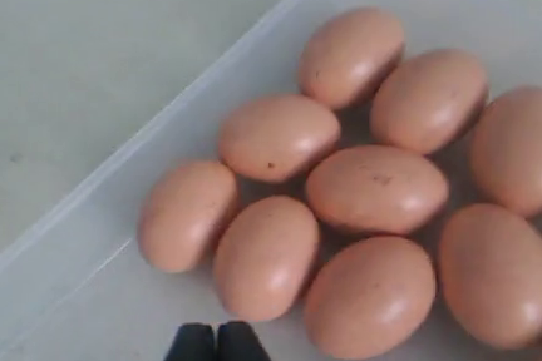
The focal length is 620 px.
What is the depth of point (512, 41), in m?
0.32
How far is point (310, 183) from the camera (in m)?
0.26
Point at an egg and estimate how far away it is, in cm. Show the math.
Position in the image: (499, 272)
Edge pixels: (464, 209), (531, 342)
Size in the image = √((531 - 464)² + (342 - 209)²) = 149 px
Actual size ≈ 5.4 cm
Distance from the camera = focal length · actual size / size in the image = 620 · 5.4 / 149 = 22.5 cm
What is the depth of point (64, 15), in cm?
39.7
